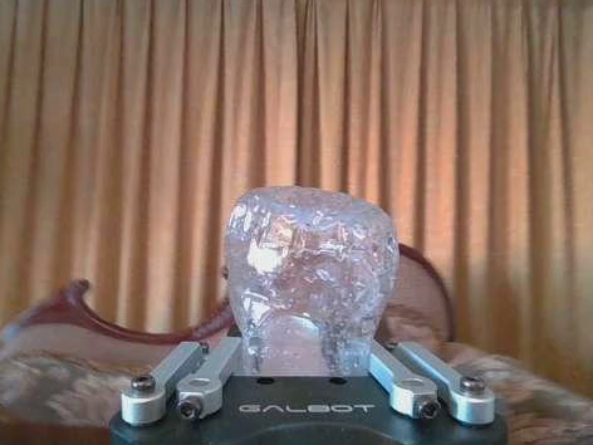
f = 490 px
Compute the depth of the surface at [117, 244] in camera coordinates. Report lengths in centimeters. Approximately 230 cm.
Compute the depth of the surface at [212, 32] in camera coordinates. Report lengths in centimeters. Approximately 238 cm.
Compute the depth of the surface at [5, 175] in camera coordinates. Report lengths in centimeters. Approximately 229 cm.
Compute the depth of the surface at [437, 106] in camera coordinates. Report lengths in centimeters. Approximately 244 cm.
